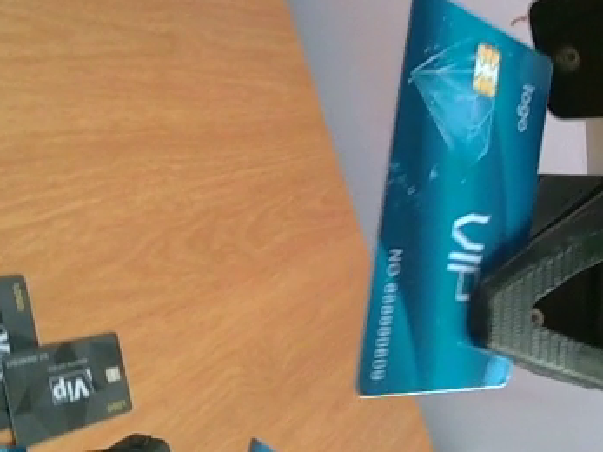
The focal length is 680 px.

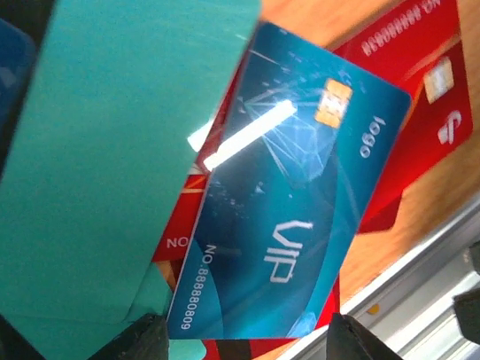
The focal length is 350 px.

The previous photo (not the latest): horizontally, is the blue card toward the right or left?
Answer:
right
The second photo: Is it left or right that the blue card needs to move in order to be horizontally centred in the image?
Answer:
left
